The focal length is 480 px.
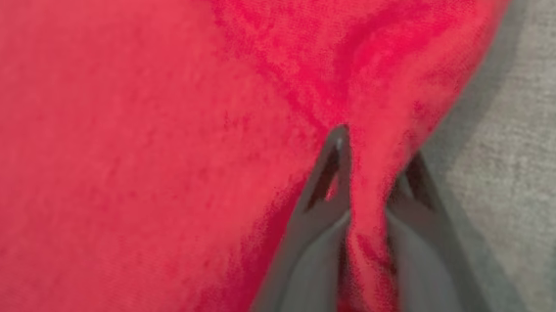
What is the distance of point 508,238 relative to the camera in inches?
3.28

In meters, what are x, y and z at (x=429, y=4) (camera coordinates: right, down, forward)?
(0.030, -0.030, 0.090)

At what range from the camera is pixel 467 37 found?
84 millimetres

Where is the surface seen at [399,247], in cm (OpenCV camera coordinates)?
(1.9, 1.4, 7.5)

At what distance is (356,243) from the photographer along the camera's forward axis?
0.268 feet

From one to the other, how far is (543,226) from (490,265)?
12mm

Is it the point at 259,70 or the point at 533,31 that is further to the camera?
the point at 259,70

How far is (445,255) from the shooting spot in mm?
69

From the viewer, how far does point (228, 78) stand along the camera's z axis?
119 mm

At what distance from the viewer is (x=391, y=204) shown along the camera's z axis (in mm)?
82

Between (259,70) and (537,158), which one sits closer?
(537,158)

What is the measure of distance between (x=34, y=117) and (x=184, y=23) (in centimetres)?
5.7

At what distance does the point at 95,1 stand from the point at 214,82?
5.5 cm

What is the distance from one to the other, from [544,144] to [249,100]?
6.5cm

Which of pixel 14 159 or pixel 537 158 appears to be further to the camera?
pixel 14 159

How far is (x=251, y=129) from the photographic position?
11.3 centimetres

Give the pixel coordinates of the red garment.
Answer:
[115,90]

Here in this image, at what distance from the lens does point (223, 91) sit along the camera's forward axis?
11.8 centimetres
